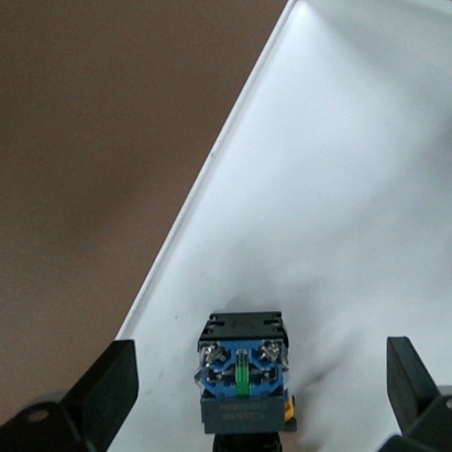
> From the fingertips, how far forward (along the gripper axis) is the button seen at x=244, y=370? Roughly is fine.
about 1 cm
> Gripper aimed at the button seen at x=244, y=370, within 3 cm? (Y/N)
Y
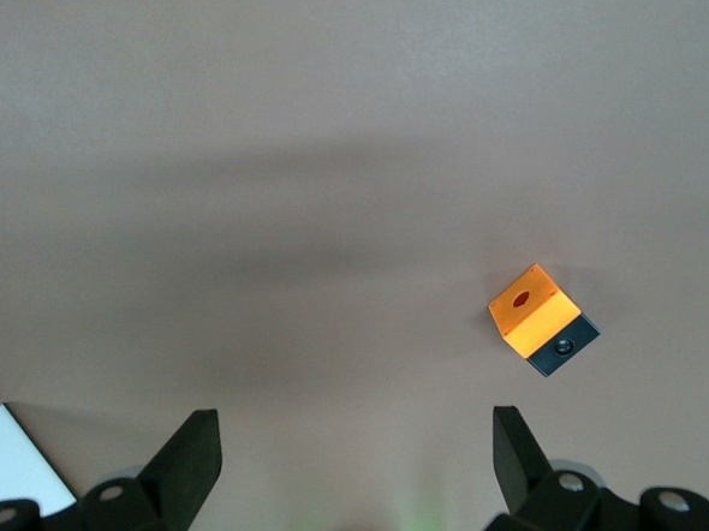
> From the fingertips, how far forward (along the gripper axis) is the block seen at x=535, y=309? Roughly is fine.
about 27 cm
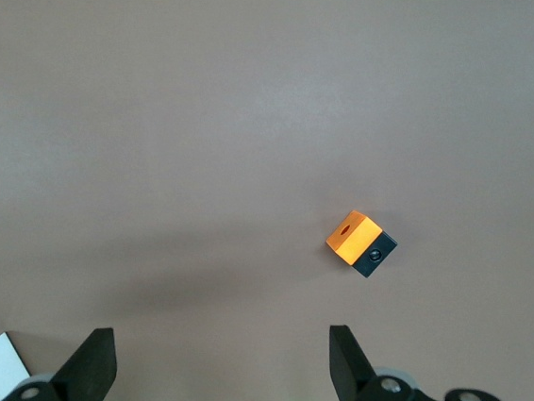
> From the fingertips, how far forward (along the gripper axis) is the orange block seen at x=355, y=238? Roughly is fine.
about 37 cm
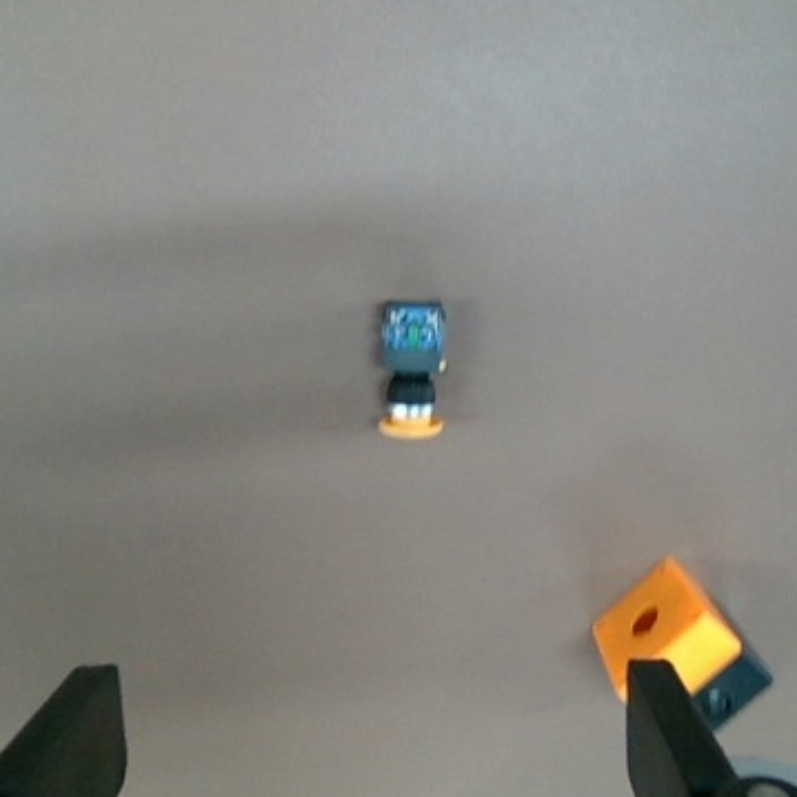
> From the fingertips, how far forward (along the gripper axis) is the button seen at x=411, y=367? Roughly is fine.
about 34 cm
